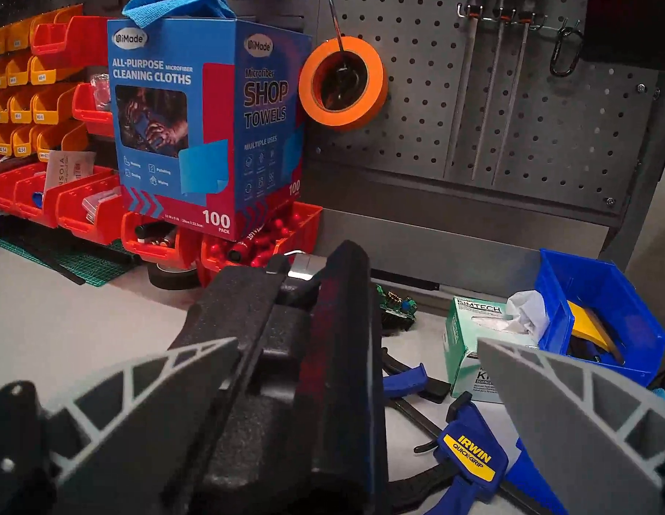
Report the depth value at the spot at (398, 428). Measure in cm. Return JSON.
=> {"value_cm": 37.7}
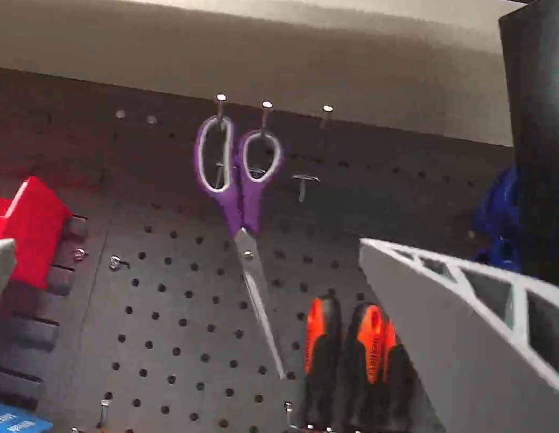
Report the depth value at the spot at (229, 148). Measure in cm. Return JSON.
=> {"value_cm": 42.2}
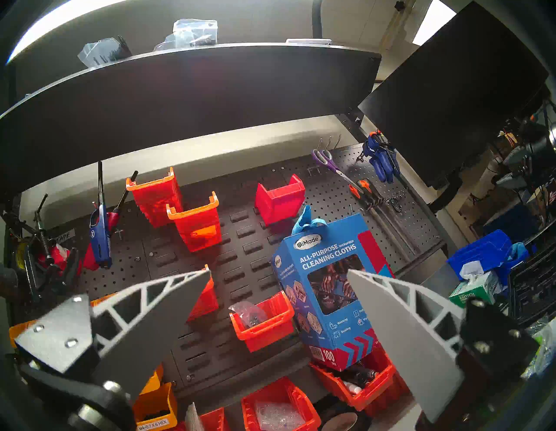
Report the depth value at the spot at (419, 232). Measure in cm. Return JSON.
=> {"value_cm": 70.7}
